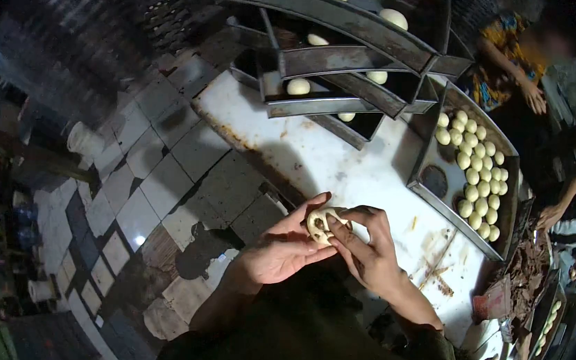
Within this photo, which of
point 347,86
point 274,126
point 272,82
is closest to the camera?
point 347,86

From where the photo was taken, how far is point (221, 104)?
545 millimetres

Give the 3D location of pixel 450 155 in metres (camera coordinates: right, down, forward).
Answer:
(0.471, -0.078, 0.492)

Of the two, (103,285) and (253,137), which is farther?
(103,285)

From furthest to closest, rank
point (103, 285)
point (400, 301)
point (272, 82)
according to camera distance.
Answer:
1. point (103, 285)
2. point (272, 82)
3. point (400, 301)

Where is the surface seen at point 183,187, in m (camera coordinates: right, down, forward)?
(-0.738, 0.046, 1.396)

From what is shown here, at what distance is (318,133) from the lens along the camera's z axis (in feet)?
1.70

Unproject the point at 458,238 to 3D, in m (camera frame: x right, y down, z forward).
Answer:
(0.466, 0.149, 0.434)

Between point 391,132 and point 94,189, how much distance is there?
7.489ft

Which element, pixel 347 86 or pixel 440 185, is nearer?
pixel 347 86

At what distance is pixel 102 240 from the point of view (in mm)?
1299

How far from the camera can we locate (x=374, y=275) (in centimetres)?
21.8

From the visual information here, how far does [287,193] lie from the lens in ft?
1.64

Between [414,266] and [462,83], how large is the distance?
94.0 centimetres

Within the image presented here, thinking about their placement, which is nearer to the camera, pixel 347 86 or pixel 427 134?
pixel 347 86

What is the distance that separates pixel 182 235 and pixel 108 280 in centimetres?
92.2

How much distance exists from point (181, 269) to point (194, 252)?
0.559 ft

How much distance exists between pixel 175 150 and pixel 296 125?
4.280 ft

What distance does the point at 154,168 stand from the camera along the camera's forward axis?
1440 millimetres

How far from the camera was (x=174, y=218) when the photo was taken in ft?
4.47

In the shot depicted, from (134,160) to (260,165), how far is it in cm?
157.0

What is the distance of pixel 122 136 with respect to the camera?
1.56m

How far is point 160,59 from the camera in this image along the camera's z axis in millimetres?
1710
